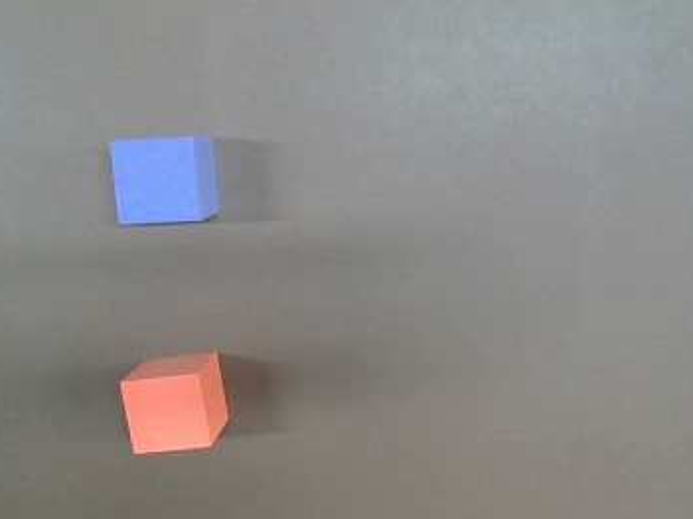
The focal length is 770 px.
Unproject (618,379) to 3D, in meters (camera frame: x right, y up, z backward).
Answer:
(0.230, -0.102, -0.626)

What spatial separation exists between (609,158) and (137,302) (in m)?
0.402

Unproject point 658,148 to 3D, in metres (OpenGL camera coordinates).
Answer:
(0.246, 0.087, -0.590)

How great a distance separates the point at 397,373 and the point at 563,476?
0.173 metres

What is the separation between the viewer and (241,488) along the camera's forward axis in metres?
0.673

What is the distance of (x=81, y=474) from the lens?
684 millimetres

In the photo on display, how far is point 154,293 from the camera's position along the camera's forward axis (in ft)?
2.122

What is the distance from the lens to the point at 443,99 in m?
0.598

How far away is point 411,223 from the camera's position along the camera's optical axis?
618 millimetres

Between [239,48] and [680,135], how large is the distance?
0.349 meters

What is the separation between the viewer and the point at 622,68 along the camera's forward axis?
58.2 centimetres

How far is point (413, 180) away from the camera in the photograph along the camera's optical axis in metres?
0.612

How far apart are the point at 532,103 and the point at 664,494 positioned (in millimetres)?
357

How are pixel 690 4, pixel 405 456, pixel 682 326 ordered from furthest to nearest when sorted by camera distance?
pixel 405 456
pixel 682 326
pixel 690 4

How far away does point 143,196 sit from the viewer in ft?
1.856

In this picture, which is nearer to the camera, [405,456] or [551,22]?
[551,22]

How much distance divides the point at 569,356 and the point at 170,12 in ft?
1.374

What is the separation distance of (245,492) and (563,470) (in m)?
0.280

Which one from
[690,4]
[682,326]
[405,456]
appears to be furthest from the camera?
[405,456]

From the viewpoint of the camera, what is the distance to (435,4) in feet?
1.924

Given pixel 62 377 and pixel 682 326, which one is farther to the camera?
pixel 62 377

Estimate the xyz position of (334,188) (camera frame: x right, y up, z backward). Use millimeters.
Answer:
(-8, 56, -619)
